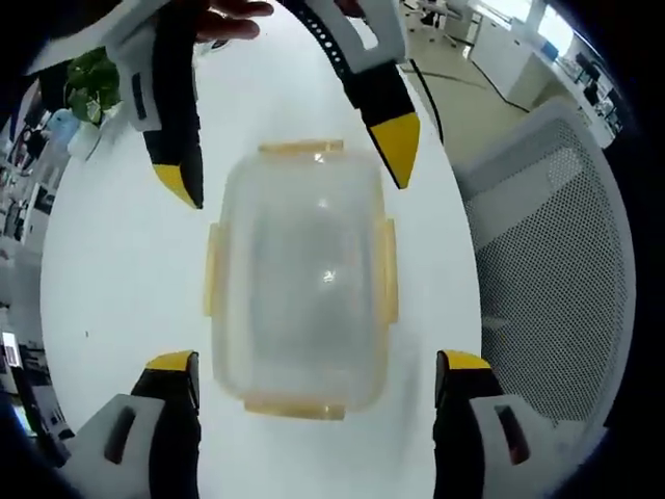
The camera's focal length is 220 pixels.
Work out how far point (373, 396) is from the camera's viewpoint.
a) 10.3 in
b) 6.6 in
b

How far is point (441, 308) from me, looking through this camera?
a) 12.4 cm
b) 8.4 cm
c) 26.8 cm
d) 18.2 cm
d

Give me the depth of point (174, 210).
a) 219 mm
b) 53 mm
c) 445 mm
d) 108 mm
a

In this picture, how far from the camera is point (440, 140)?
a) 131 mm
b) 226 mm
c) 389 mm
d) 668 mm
b

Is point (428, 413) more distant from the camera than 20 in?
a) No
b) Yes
a

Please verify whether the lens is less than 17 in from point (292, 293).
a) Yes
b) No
a

